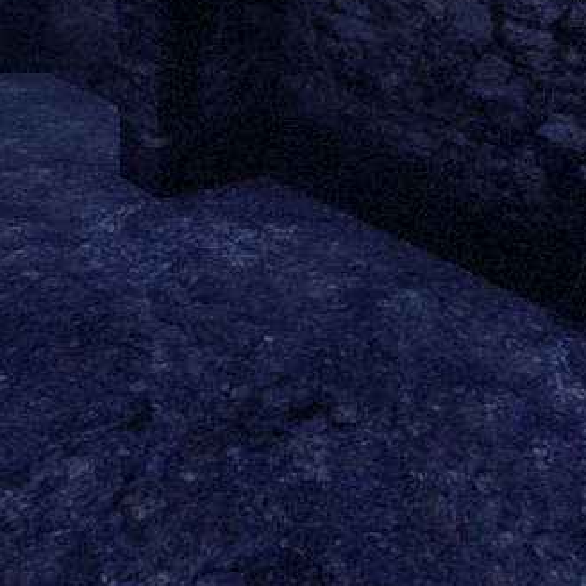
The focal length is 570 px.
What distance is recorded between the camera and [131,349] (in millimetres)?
3243

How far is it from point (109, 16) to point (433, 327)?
5.48 m

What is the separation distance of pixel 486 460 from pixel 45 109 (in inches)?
236

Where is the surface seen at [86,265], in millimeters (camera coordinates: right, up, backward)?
(-1293, 215, -3901)

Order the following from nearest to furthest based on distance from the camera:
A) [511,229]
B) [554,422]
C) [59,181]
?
1. [554,422]
2. [511,229]
3. [59,181]

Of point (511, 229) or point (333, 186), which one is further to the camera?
point (333, 186)

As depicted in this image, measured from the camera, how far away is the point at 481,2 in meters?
3.56

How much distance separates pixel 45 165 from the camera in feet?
17.1

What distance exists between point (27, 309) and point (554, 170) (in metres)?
3.35

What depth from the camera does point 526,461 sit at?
2793 mm

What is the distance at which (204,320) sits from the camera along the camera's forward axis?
11.5 feet

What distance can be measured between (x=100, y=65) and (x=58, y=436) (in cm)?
568

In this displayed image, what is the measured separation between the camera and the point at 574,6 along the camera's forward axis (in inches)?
125

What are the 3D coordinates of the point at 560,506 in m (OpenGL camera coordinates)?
(1.20, -0.93, -2.59)

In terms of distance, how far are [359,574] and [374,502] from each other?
319 mm

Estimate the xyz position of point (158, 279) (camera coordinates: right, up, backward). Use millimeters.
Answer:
(-834, 119, -3841)

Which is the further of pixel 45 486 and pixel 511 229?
pixel 511 229

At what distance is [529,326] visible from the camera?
3.80m

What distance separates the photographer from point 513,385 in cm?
327

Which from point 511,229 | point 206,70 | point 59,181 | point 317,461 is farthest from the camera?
point 59,181

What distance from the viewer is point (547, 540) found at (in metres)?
2.45

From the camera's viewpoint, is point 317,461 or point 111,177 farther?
point 111,177

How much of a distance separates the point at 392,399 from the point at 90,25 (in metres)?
6.22
